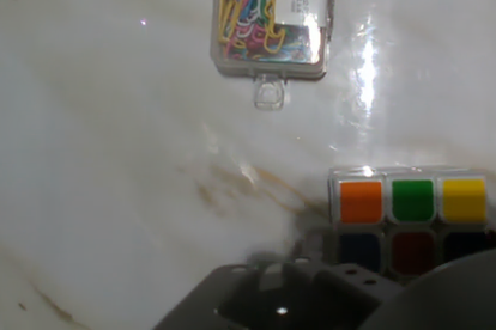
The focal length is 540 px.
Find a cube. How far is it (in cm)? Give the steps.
Position in the image: (410, 213)
Edge pixels: (413, 179), (413, 221)
Size in the image = 221 − 179 = 42 px
Physical size ≈ 1.4 cm
Depth = focal length × physical size / size in the image = 540 × 1.4 / 42 = 18.0 cm
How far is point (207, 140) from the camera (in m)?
0.26
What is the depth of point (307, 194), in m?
0.25
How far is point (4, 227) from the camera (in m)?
0.26
